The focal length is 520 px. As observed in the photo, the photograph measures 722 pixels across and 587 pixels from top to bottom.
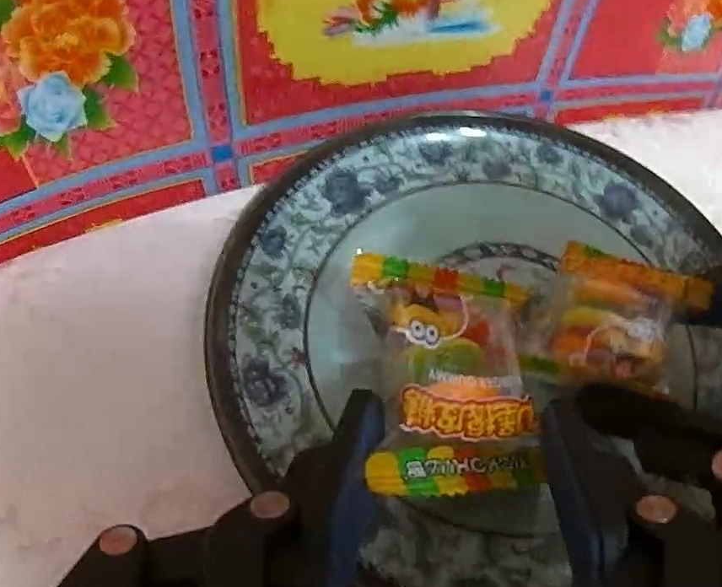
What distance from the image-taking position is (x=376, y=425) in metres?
0.107

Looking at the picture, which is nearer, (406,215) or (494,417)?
(494,417)

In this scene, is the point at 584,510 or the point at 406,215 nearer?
the point at 584,510

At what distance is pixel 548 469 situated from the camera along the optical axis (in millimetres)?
103

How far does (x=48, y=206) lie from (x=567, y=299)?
187 millimetres

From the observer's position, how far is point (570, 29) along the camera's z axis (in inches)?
7.43

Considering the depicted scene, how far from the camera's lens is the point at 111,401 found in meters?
0.138

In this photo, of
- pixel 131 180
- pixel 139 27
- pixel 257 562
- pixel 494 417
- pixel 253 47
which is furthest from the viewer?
pixel 131 180

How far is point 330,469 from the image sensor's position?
0.092 meters

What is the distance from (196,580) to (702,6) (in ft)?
0.990

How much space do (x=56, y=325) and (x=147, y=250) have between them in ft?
0.137

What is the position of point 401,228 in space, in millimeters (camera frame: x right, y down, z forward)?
(13, -22, 170)

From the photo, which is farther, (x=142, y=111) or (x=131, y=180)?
(x=131, y=180)

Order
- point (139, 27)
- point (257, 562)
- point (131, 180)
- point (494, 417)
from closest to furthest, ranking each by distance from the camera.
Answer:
point (257, 562), point (494, 417), point (139, 27), point (131, 180)

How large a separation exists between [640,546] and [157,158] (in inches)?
7.35

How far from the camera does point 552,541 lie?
11.4cm

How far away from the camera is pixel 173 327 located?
0.152m

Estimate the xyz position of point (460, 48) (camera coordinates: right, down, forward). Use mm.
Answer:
(36, -96, 183)

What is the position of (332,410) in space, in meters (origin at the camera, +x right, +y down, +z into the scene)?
(-0.008, 0.031, 0.136)

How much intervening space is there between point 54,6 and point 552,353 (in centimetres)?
17.4

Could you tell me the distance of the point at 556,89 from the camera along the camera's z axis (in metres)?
0.218

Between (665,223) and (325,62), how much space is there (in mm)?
139

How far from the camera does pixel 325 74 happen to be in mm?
175
